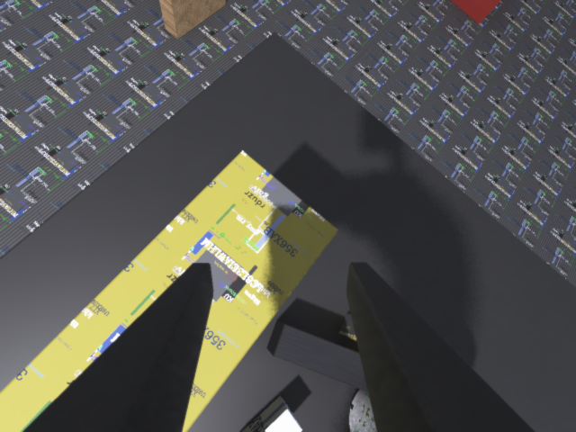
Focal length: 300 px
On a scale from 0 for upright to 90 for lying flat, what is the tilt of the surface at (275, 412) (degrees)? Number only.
0
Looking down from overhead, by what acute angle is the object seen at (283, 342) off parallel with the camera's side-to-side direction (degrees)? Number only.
21
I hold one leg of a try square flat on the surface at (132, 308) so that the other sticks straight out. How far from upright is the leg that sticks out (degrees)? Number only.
0
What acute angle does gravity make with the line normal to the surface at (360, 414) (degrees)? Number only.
90
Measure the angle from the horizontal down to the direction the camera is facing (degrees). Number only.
71
